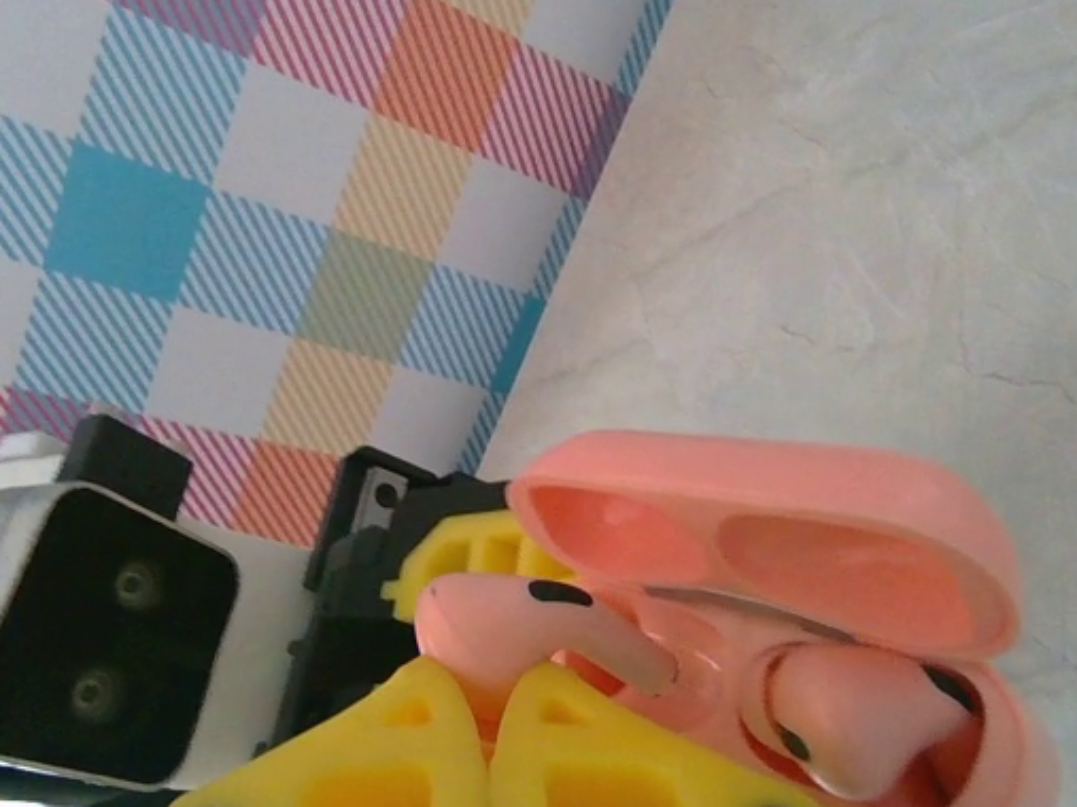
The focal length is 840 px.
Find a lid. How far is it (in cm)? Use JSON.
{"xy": [869, 580], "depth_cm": 8.8}
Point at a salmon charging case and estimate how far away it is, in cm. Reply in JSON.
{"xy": [746, 551], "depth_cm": 9.3}
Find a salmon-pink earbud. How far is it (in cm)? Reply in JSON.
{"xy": [487, 625], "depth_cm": 8.9}
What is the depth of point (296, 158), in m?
0.581
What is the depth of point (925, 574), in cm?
8.4
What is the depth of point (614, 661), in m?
0.097
